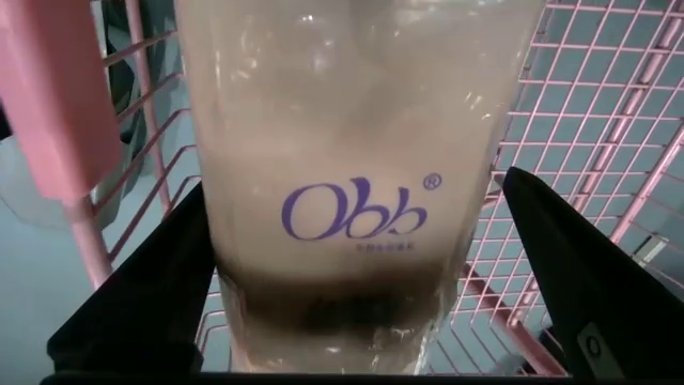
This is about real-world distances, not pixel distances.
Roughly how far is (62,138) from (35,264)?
109.7 centimetres

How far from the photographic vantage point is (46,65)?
0.087 metres

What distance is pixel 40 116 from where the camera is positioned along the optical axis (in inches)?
3.52

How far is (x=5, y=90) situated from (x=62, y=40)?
19 mm

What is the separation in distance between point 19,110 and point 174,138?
0.739m

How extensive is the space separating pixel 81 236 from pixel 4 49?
0.181ft

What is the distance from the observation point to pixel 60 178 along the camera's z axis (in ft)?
0.321

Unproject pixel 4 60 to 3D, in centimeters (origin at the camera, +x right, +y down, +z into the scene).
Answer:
(-8.1, -3.2, 8.2)

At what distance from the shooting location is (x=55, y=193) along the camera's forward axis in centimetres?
10.0

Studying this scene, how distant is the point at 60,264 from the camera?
904 mm

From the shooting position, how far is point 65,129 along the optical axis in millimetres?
95

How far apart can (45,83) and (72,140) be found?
0.016 metres

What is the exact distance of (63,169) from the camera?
97 millimetres

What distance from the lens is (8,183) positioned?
0.613m

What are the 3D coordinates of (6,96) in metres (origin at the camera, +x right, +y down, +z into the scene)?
(-0.084, -0.024, 0.086)

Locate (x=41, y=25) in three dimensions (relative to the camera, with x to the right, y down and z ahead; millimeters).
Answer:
(-74, -41, 84)

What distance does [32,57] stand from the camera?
3.31 inches
